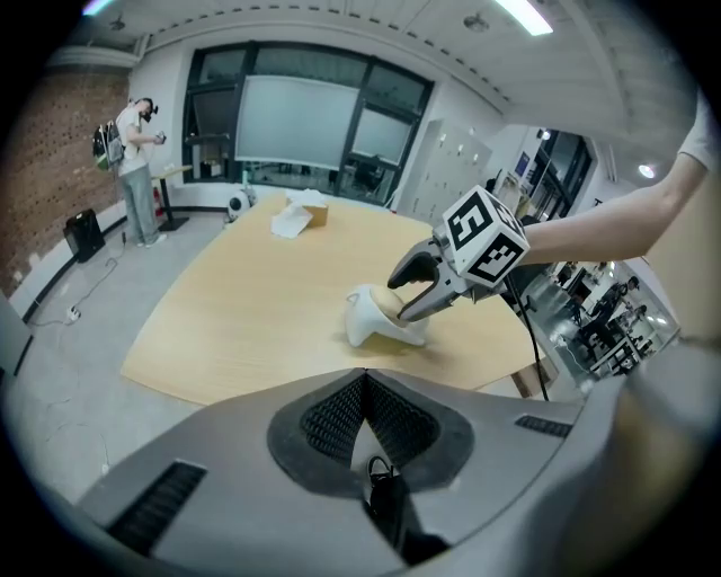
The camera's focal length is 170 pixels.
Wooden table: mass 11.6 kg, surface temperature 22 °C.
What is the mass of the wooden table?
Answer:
11.6 kg
What depth does the camera see the spot at x=362, y=169 at? In m, please.
Answer:
The range from the camera to the spot at x=362, y=169 is 2.31 meters.
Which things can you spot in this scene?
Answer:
I can see a wooden table, grippers, a white object on the table, a cardboard box with white material, a person with a backpack, windows, lockers and a brick wall.
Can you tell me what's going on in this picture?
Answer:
A gripper with black-and-white markers, at the end of a person's arm, reaches toward a pale rounded item in a white holder on a wooden table, while someone with a backpack stands in the background of the room.
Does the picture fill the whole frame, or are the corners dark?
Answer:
The corners are black, as the wide fisheye view forms a rounded image.
